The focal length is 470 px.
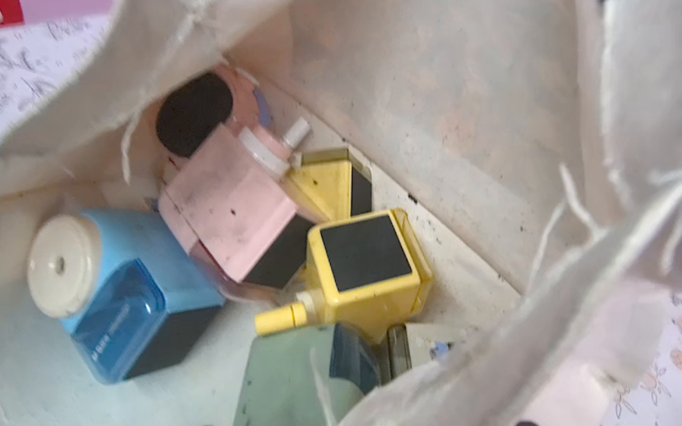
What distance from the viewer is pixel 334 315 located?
243 mm

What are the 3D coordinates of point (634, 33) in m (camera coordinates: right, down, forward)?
(0.063, -0.036, 0.096)

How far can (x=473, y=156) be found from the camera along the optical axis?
27.0cm

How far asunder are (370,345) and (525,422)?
180 millimetres

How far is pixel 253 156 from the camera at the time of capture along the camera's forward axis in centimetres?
26.0

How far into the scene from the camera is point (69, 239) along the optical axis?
237mm

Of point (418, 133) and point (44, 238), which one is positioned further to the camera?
point (418, 133)

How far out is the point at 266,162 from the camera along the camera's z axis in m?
0.259

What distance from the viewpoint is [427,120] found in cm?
27.4

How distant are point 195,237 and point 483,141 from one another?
16.9cm

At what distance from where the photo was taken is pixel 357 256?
25.4 centimetres

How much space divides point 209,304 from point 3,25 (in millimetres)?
458

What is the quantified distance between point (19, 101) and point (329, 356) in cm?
34.8

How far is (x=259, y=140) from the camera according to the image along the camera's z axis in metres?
0.265

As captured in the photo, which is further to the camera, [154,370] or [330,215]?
[330,215]

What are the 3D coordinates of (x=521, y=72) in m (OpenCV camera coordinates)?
(0.089, -0.065, 0.222)

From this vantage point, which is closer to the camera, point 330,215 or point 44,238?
point 44,238
